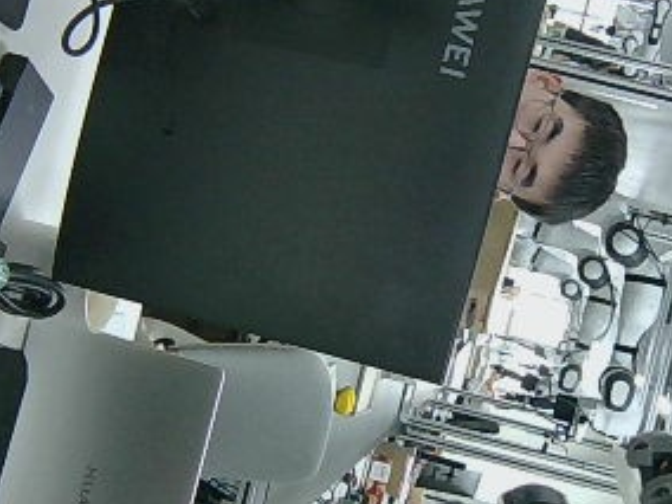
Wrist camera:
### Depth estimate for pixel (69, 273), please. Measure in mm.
873

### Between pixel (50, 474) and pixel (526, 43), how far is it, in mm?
576

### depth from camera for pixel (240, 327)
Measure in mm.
815

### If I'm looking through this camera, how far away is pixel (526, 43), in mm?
778

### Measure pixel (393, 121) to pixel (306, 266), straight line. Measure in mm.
121

